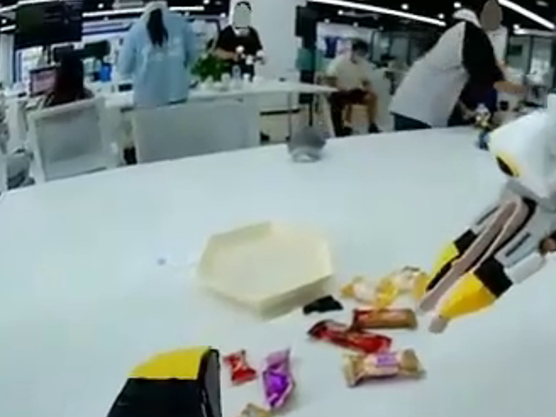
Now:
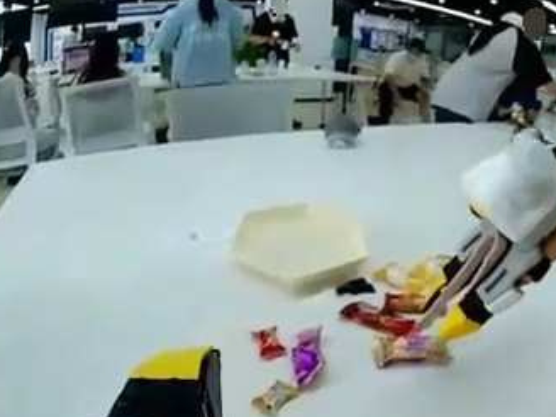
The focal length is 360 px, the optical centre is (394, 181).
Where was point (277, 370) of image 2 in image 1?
[248, 394]
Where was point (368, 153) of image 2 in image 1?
[332, 166]
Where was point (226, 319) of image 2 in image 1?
[196, 344]
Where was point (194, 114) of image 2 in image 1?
[160, 133]
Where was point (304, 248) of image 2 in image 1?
[270, 267]
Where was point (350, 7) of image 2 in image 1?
[313, 17]
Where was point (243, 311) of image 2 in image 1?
[212, 333]
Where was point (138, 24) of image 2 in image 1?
[104, 42]
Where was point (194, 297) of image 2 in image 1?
[164, 323]
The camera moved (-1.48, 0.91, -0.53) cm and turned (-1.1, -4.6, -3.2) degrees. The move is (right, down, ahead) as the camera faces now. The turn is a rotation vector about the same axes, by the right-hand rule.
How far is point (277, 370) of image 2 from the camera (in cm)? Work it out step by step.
Match in image 1: (248, 394)
Lens distortion: too large to triangulate
Depth: about 32.0 cm
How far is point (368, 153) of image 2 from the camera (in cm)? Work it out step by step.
Match in image 1: (332, 166)
Lens distortion: small
Without the rotation = (332, 166) rotated by (1.1, 4.6, 3.2) degrees = (362, 157)
Parallax in x = 362 - 368 = -6 px, too small to triangulate
Depth: about 106.3 cm
